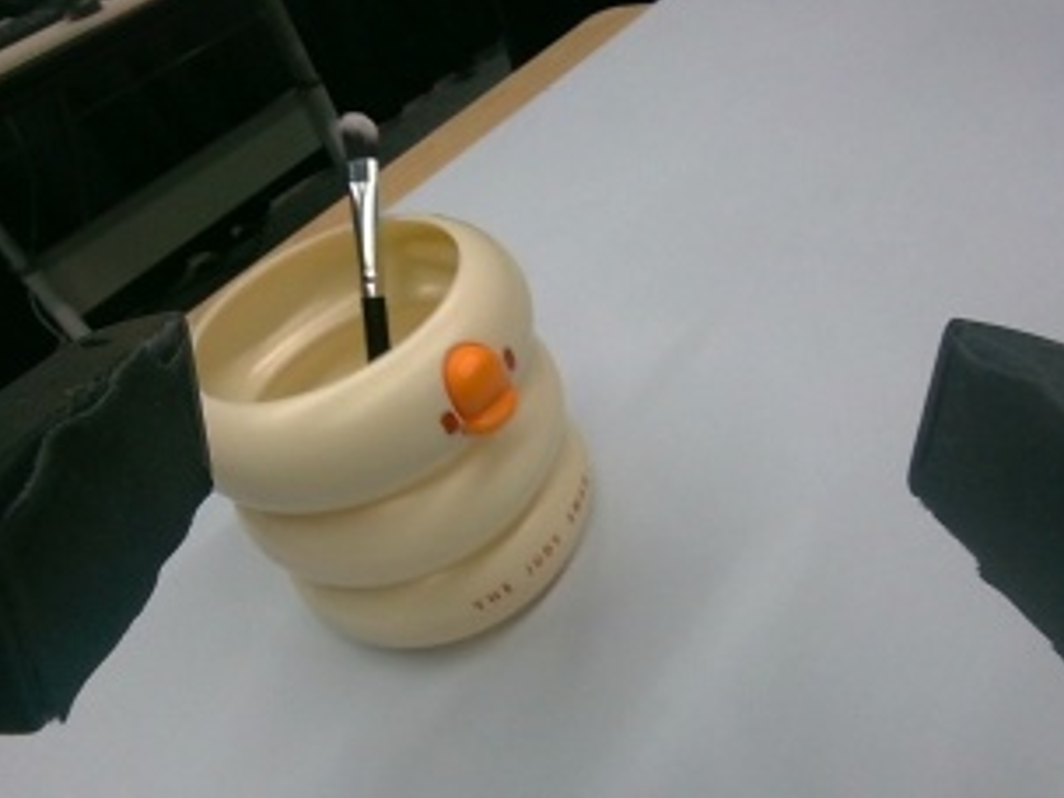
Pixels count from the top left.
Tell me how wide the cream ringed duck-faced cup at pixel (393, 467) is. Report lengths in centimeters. Around 9.1 cm, I'd say.
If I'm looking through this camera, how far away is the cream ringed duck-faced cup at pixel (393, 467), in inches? That's 6.9 in.
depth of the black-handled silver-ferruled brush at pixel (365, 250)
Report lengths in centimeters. Somewhere near 22.4 cm.
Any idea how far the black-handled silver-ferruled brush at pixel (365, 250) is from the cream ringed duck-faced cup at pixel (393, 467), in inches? 3.0 in
